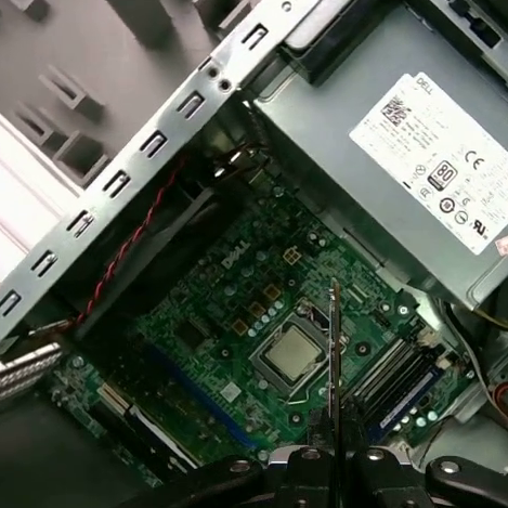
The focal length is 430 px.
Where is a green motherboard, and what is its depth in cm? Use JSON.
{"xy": [223, 365], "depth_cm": 33.2}
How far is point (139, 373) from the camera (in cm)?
29.0
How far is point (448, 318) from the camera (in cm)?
32.9
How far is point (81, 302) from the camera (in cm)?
18.9
